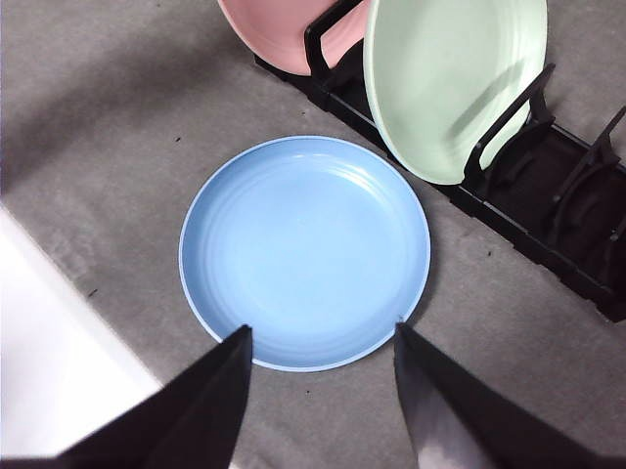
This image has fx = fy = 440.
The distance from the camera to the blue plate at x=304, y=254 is 15 in.
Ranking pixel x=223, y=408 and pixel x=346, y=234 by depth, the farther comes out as pixel x=346, y=234.
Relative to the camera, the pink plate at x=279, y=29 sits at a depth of 16 in.
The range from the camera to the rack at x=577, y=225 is 14 in.
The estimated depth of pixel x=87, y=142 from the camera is 17 in.
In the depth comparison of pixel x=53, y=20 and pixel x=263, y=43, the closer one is pixel x=263, y=43.
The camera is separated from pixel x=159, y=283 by 15 in.
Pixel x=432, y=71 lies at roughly 14 in from the camera.
